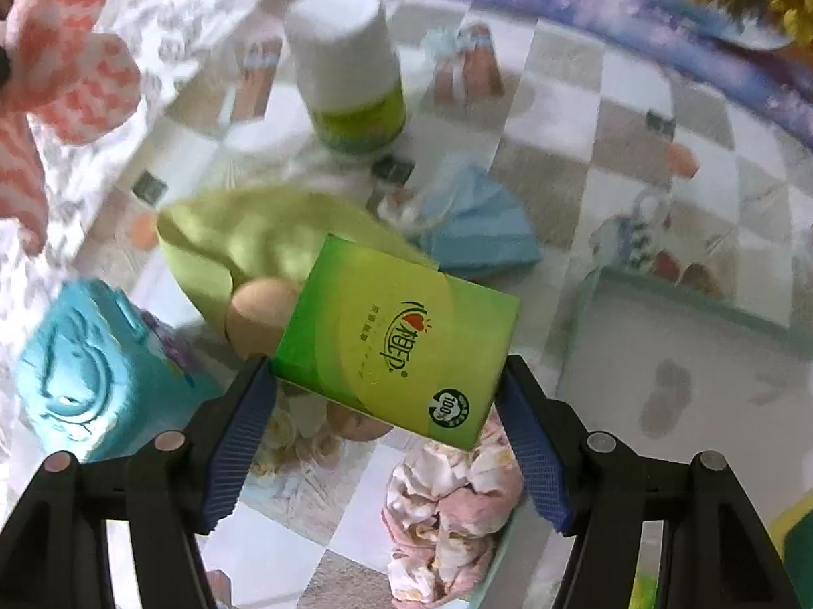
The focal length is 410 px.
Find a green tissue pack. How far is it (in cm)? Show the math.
Pixel: (393, 339)
Endpoints: (296, 304), (498, 377)
Size in pixels = sqrt((498 - 296)^2 + (377 - 304)^2) = 215 px
Physical size: about 5.8 cm
Depth = focal length * physical size / size in pixels = 410 * 5.8 / 215 = 11.1 cm
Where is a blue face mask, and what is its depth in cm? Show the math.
Pixel: (479, 233)
Endpoints: (440, 189), (505, 269)
Size in pixels = sqrt((505 - 440)^2 + (269 - 189)^2) = 103 px
Physical size: about 5.0 cm
Depth = focal length * physical size / size in pixels = 410 * 5.0 / 103 = 19.9 cm
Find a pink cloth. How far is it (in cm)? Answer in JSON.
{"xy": [80, 61], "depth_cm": 10.4}
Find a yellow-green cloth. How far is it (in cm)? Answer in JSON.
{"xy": [222, 239], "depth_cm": 20.1}
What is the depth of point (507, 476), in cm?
14.8
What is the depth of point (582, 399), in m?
0.18
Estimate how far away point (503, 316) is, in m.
0.11
